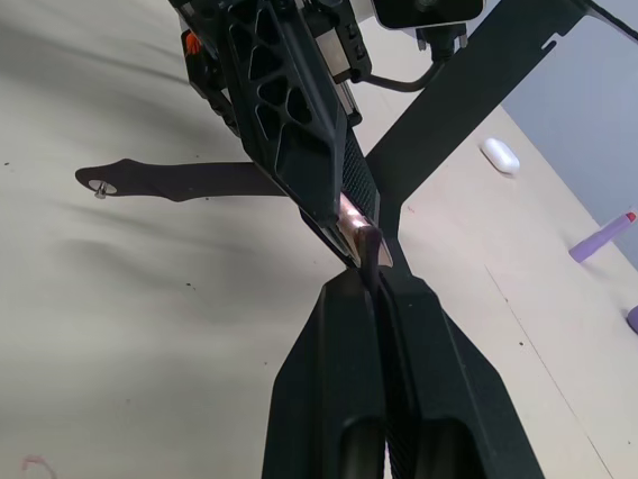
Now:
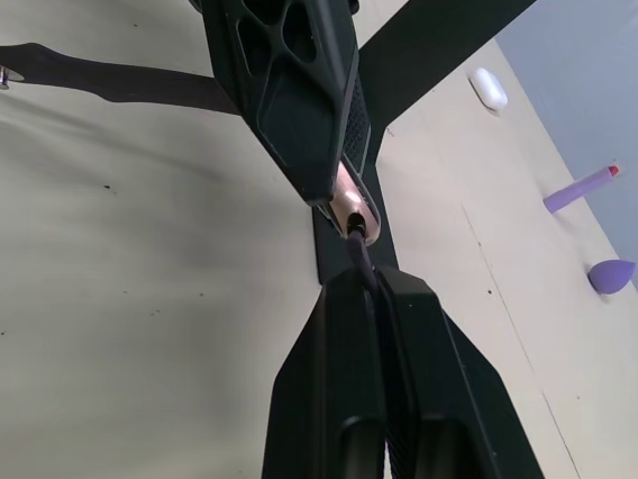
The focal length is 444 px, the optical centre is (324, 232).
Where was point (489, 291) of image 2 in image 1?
[520, 343]
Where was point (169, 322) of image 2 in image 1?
[240, 388]
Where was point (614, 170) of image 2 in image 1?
[632, 216]
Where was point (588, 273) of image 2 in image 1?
[626, 318]
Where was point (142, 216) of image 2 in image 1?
[212, 304]
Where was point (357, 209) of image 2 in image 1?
moved
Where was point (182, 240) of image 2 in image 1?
[245, 320]
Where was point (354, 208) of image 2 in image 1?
moved
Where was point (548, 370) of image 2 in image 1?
[593, 417]
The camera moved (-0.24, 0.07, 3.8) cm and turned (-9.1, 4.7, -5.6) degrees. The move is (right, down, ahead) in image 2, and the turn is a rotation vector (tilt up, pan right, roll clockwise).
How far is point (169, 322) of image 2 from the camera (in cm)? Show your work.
Match in image 1: (240, 388)
Lens distortion: small
Without the rotation = (240, 388) rotated by (9.1, -4.7, 5.6) degrees = (195, 304)
Parallax in x = 195 − 169 = 26 px
Pixels from centre = 195 − 324 = -129 px
Depth = (focal length × move right − pixels from centre × move ahead) / parallax = (444 × (-0.24) − (-129) × 3.8) / 26 = (-106.56 − (-490.2)) / 26 = 383.64 / 26 = 14.8 cm
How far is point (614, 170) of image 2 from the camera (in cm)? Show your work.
Match in image 1: (632, 216)
Lens distortion: small
Without the rotation = (632, 216) rotated by (9.1, -4.7, 5.6) degrees = (588, 175)
Parallax in x = 588 − 614 = -26 px
Pixels from centre = 588 − 324 = 264 px
Depth = (focal length × move right − pixels from centre × move ahead) / parallax = (444 × (-0.24) − 264 × 3.8) / (-26) = (-106.56 − 1003.2) / (-26) = -1109.76 / (-26) = 42.7 cm
